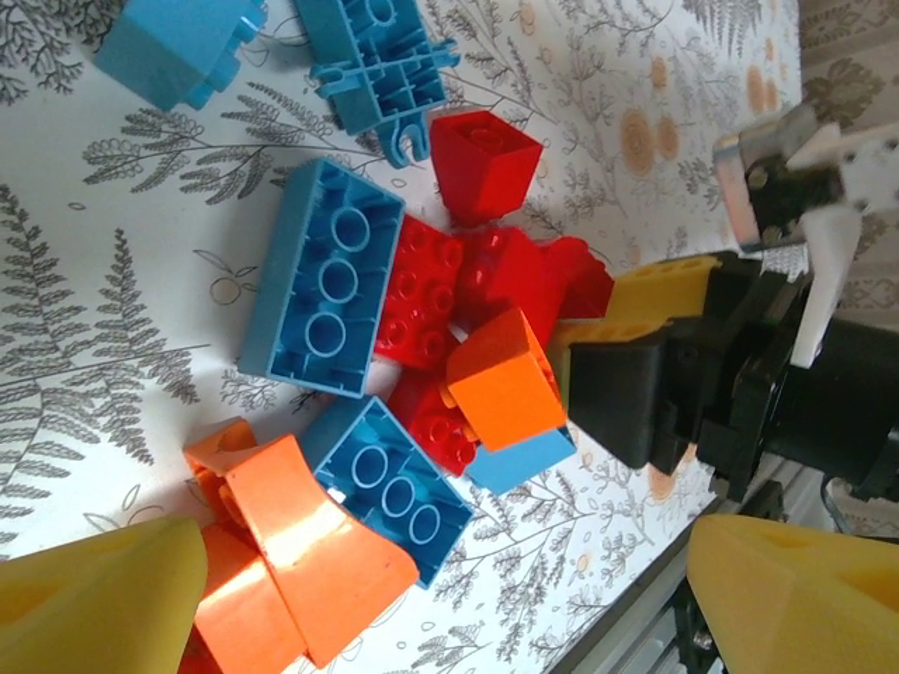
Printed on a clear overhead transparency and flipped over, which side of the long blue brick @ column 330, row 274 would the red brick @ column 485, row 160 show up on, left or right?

left

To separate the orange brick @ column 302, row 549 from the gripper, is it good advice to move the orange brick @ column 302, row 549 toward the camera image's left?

yes

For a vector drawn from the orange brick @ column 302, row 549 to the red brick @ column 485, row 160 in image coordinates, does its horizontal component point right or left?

right

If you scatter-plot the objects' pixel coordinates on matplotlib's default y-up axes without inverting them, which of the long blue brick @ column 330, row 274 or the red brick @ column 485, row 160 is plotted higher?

the long blue brick

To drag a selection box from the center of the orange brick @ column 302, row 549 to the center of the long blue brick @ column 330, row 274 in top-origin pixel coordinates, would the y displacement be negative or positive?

negative

